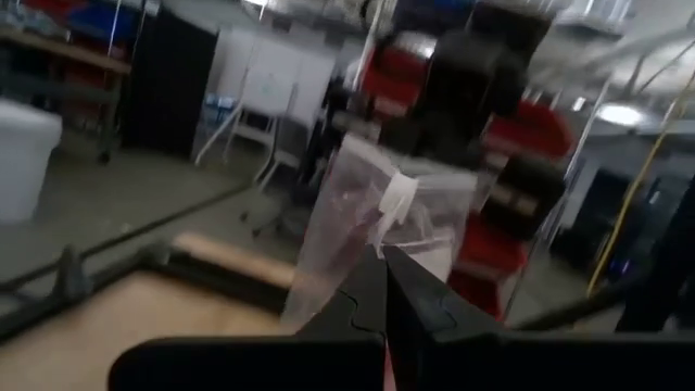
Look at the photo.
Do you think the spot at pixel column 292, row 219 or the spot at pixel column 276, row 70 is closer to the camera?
the spot at pixel column 292, row 219
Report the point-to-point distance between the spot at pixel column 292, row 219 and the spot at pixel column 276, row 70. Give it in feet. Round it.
8 feet
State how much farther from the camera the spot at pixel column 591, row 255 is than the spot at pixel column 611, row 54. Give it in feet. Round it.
5 feet
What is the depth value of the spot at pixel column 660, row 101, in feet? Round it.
12 feet
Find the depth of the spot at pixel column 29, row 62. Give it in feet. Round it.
10 feet
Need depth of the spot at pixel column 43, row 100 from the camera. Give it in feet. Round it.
10 feet
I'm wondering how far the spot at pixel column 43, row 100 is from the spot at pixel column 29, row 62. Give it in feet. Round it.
1 foot
